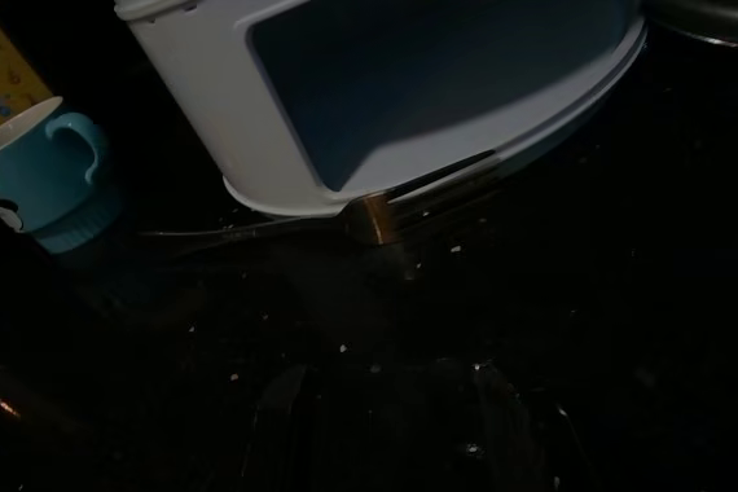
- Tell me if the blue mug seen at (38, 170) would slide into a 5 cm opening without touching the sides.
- no
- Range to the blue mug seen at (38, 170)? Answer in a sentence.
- Its depth is about 32.7 cm.
